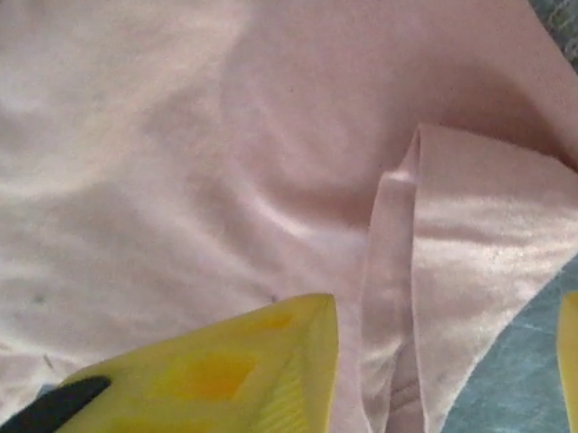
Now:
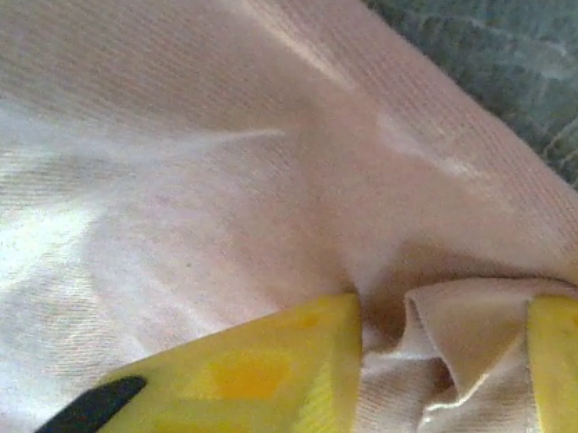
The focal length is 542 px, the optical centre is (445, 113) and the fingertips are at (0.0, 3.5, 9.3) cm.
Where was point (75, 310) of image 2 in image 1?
[206, 123]
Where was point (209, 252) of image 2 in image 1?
[308, 80]
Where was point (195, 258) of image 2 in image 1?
[297, 84]
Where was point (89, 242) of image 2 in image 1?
[230, 62]
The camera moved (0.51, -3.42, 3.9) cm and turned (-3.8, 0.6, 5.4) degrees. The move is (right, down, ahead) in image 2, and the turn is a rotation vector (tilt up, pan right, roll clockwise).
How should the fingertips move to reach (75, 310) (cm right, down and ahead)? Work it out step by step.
Same point in image 1: (206, 123)
Lens distortion: small
Without the rotation = (206, 123) rotated by (3.8, -0.6, -5.4) degrees = (200, 110)
Disparity in y = 110 - 310 = -200 px
Pixels from centre = 110 - 113 = -3 px
Depth = (focal length * move down - pixels from centre * move ahead) / disparity = (542 * (-3.42) - (-3) * 3.9) / (-200) = (-1853.64 - (-11.7)) / (-200) = -1841.94 / (-200) = 9.2 cm
Right of the camera = (x - centre x) * depth / focal length = (75 - 445) * 9.2 / 542 = -6.3 cm
Down from the camera = (y - centre y) * depth / focal length = (310 - 113) * 9.2 / 542 = 3.3 cm
From the fingertips = (right, down, depth) - fingertips = (-6.3, 3.3, 9.2) - (0.0, 3.5, 9.3) = (-6.3, -0.2, -0.1) cm
Between the fingers? no
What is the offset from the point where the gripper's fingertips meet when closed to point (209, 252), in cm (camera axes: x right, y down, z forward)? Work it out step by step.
Same point in image 1: (308, 80)
Lens distortion: small
Without the rotation = (308, 80) rotated by (3.8, -0.6, -5.4) degrees = (297, 57)
Disparity in y = 57 - 252 = -195 px
Pixels from centre = 57 - 113 = -56 px
Depth = (focal length * move down - pixels from centre * move ahead) / disparity = (542 * (-3.42) - (-56) * 3.9) / (-195) = (-1853.64 - (-218.4)) / (-195) = -1635.24 / (-195) = 8.4 cm
Right of the camera = (x - centre x) * depth / focal length = (209 - 445) * 8.4 / 542 = -3.7 cm
Down from the camera = (y - centre y) * depth / focal length = (252 - 113) * 8.4 / 542 = 2.2 cm
From the fingertips = (right, down, depth) - fingertips = (-3.7, 2.2, 8.4) - (0.0, 3.5, 9.3) = (-3.7, -1.3, -0.9) cm
Between the fingers? maybe
